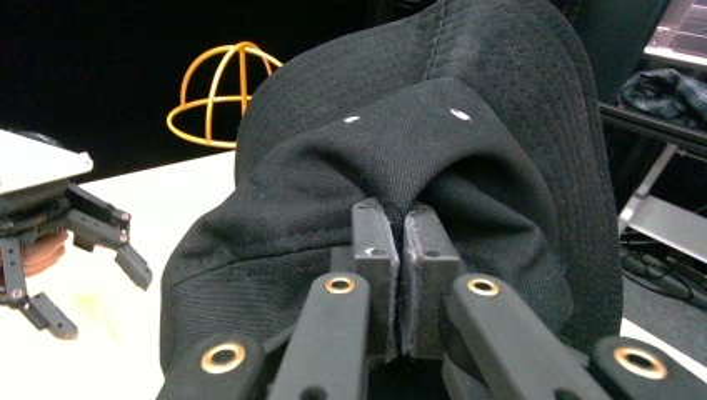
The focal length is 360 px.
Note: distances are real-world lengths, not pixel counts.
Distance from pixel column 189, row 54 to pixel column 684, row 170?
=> 1839 millimeters
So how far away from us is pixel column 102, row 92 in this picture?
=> 1037 millimeters
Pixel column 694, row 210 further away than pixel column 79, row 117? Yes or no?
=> yes
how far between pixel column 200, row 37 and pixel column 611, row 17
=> 1614 millimeters
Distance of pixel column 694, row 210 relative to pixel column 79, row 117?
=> 2170 millimeters
